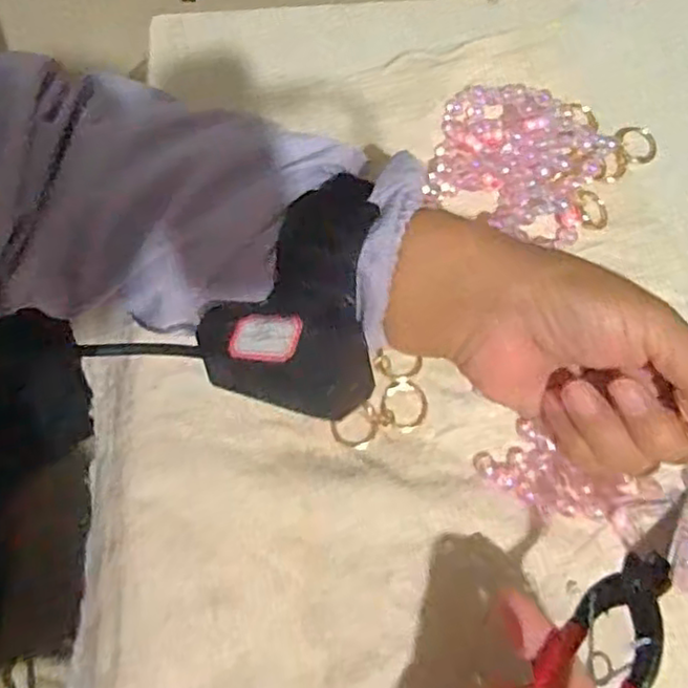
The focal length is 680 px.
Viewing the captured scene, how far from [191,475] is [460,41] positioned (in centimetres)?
27.3

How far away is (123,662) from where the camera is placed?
333 mm

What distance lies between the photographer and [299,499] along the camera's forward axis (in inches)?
13.36

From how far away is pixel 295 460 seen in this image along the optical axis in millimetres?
342

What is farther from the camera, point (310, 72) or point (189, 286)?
point (310, 72)

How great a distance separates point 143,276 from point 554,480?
0.682ft

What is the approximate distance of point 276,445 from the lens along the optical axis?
0.344 metres

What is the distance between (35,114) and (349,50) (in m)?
0.185

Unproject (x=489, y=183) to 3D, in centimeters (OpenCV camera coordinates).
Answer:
(7.6, -8.6, 34.6)

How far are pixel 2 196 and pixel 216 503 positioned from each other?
166 millimetres

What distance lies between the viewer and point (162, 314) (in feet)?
1.035

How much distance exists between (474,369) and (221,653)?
0.164m

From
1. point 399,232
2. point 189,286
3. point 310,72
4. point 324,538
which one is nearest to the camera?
point 399,232

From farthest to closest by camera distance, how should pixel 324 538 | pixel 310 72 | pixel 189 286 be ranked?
1. pixel 310 72
2. pixel 324 538
3. pixel 189 286

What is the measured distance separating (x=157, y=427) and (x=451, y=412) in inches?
5.55

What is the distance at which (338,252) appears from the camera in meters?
0.275

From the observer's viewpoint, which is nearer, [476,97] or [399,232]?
[399,232]

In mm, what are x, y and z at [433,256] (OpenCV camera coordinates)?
(36, -38, 275)

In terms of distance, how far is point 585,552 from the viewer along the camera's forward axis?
1.100 ft

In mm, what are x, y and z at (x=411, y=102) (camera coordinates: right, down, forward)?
(38, -138, 366)

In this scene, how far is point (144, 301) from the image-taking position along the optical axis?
31.1cm

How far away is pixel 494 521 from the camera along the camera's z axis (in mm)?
336
